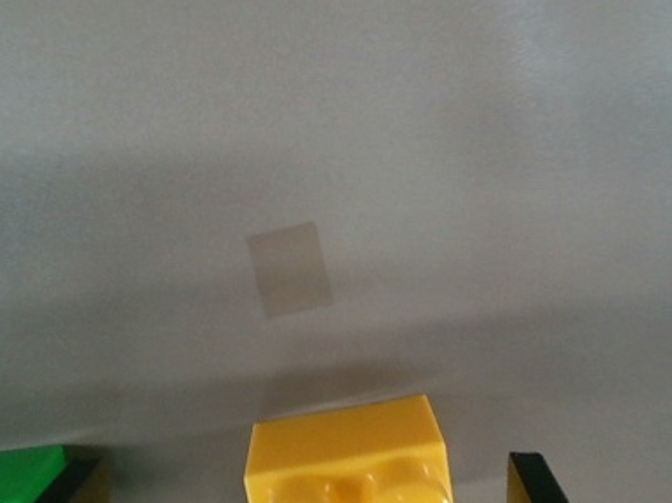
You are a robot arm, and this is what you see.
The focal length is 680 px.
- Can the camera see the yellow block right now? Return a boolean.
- true
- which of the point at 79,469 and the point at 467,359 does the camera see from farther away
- the point at 467,359
